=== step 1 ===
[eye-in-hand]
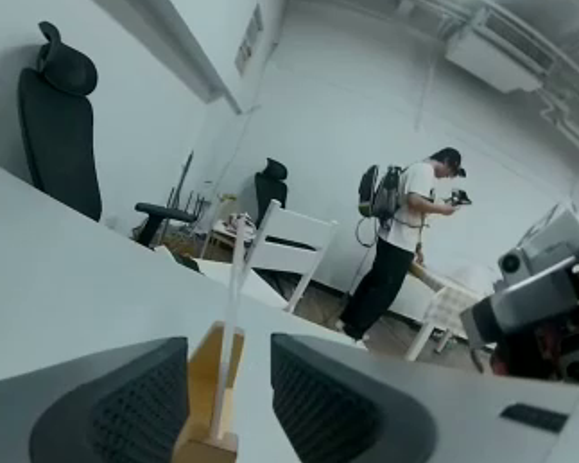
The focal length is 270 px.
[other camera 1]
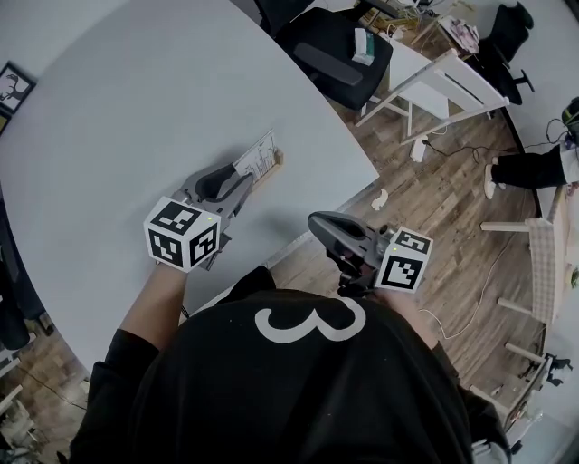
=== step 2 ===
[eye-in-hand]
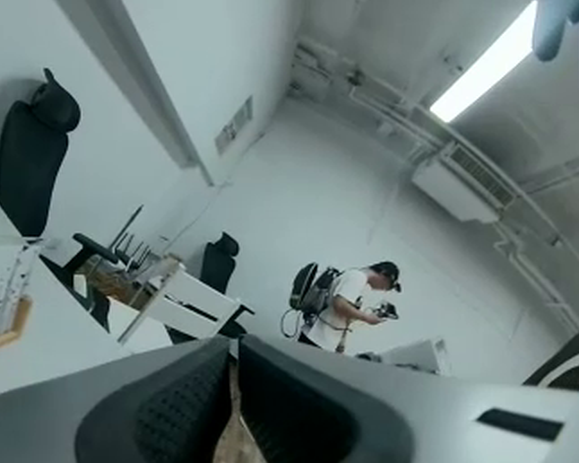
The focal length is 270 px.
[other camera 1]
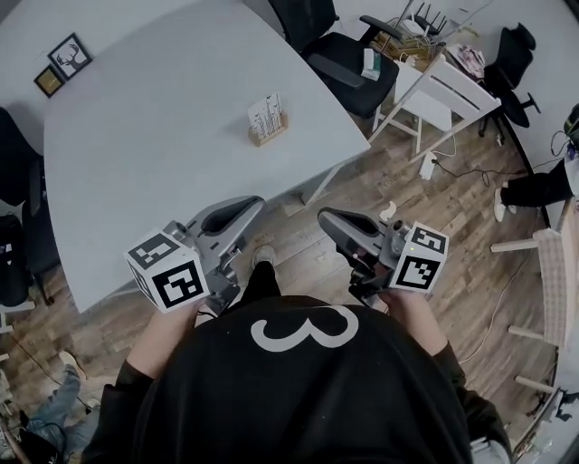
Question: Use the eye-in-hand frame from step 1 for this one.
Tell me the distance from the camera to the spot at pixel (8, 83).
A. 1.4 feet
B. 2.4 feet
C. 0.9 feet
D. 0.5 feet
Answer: A

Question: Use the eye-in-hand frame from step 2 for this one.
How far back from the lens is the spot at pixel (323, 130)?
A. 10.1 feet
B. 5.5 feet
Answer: A

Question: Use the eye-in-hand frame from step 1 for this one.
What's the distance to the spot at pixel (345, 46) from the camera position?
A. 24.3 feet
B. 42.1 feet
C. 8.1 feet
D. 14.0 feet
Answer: C

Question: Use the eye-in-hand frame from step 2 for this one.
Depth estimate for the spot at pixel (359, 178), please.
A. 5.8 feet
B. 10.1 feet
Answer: B

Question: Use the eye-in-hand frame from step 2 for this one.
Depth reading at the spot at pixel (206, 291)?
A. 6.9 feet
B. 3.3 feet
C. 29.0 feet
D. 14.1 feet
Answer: B

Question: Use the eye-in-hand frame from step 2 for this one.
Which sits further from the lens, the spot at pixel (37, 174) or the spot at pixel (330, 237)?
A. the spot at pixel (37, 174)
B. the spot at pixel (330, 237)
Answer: B

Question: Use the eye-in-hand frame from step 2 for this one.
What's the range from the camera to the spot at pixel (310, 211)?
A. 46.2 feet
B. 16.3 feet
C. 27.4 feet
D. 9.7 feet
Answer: D

